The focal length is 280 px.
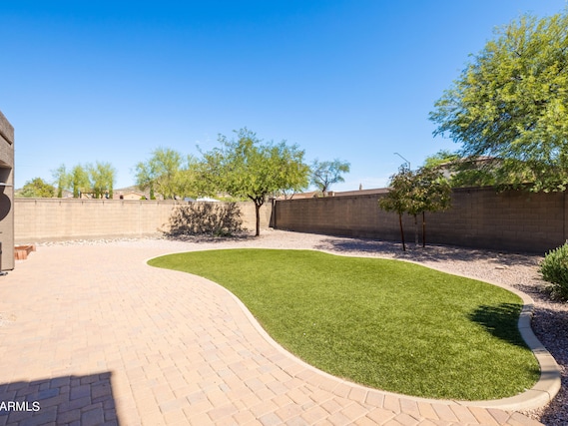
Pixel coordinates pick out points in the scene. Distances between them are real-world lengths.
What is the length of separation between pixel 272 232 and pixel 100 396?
62.3 ft

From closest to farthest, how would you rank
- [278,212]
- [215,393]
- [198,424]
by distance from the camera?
[198,424] < [215,393] < [278,212]

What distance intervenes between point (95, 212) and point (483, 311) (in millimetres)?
19405

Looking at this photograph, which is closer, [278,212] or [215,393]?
[215,393]

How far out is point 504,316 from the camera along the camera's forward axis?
4842mm

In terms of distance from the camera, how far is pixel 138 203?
18538 mm

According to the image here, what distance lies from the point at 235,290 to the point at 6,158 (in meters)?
7.56

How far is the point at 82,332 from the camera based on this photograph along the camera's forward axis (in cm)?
437

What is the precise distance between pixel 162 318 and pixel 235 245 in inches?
404

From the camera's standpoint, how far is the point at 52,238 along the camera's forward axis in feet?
51.7

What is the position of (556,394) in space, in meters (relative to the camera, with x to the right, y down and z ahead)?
(2.71, 1.80, 2.74)

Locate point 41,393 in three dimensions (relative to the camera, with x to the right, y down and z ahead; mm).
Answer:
(-2454, 1830, 2861)

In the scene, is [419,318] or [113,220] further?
[113,220]

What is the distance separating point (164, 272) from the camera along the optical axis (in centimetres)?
857

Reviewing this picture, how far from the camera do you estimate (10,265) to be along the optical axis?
28.3ft

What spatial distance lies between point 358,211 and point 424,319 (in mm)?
13331

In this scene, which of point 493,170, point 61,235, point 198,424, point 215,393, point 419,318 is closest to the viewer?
point 198,424

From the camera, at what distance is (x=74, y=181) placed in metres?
41.5

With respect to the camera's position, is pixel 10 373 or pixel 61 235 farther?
pixel 61 235

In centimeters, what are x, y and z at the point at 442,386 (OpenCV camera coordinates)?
(164, 179, 286)

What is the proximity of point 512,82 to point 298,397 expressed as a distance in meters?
11.8

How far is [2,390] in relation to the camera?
291 cm

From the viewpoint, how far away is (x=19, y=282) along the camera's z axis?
23.9 ft
